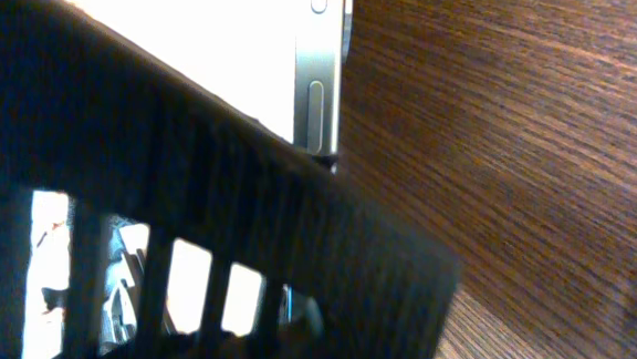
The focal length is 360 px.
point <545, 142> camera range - 7 cm
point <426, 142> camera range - 10 cm
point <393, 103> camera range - 10 cm
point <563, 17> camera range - 7 cm
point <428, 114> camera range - 9 cm
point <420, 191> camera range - 10 cm
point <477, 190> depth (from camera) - 9 cm
